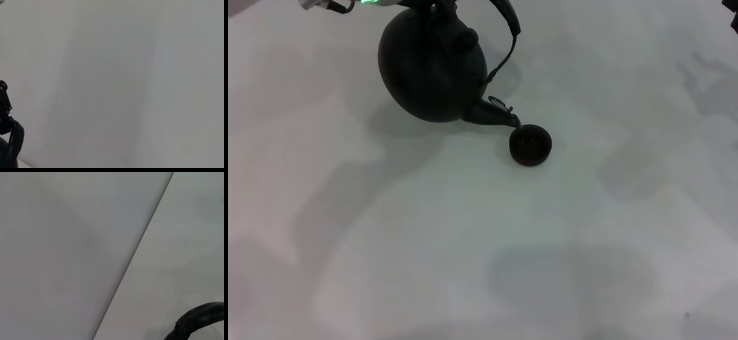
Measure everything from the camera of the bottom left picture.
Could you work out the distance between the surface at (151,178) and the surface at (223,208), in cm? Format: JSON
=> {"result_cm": 16.1}
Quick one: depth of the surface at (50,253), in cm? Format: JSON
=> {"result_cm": 31.8}
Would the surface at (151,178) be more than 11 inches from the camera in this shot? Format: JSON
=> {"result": true}
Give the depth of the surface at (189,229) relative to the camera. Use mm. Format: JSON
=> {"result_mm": 453}
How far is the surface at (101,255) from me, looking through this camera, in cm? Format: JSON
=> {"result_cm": 40.9}
